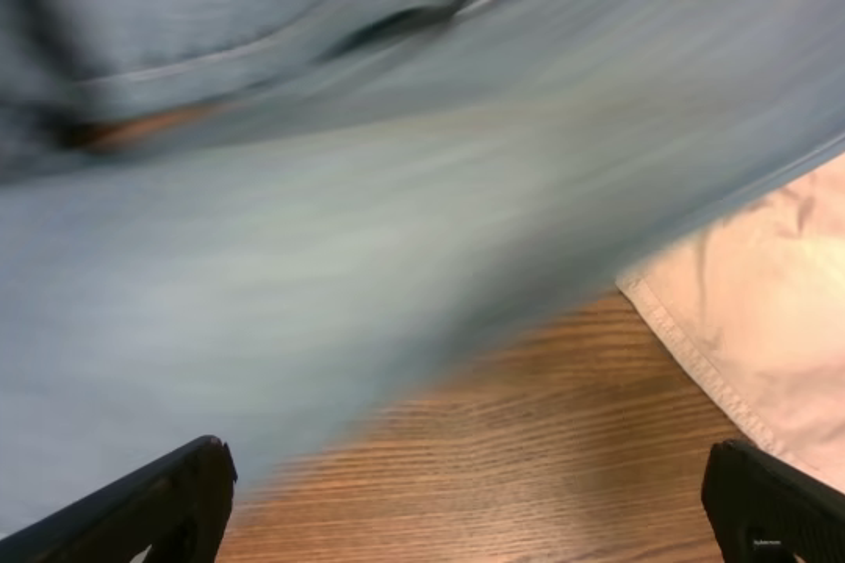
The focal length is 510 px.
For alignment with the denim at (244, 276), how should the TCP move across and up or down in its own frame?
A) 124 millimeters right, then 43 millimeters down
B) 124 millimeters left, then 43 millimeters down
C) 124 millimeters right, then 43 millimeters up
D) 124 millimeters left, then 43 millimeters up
B) 124 millimeters left, then 43 millimeters down
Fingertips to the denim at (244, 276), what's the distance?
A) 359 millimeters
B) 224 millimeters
B) 224 millimeters
